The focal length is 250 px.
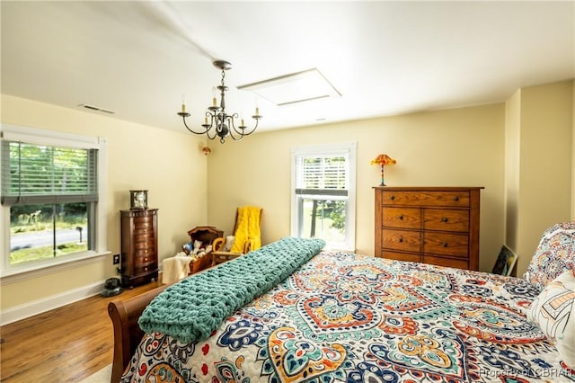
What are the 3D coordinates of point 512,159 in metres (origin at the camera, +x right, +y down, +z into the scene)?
(2.36, -0.33, 2.66)

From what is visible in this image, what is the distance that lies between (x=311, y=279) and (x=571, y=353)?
1268 mm

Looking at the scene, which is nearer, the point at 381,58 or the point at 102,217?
the point at 381,58

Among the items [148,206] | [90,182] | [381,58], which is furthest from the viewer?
[148,206]

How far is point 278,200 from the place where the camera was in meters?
4.22

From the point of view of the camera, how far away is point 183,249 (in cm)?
411

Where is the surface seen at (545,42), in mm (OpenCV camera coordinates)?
(1730, -996, 1700)

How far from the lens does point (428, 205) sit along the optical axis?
2.69 metres

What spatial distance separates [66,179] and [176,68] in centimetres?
225

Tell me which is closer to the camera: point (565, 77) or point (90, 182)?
point (565, 77)

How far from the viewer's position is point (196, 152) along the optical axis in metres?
4.72

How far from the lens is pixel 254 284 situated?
4.99ft

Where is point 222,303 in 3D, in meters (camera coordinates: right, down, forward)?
(-0.33, 0.56, 1.27)

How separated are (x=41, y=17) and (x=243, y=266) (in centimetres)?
193

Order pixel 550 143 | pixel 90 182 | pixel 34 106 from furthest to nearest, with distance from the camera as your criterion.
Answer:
1. pixel 90 182
2. pixel 34 106
3. pixel 550 143

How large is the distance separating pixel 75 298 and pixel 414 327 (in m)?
3.83

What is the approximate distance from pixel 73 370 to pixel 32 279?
1.53m

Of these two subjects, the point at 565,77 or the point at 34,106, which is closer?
the point at 565,77

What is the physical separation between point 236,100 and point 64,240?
277 cm

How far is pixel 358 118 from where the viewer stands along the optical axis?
139 inches

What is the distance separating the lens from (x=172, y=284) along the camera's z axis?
158 centimetres

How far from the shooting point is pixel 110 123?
3.46 m

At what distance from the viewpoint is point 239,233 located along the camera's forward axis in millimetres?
4168
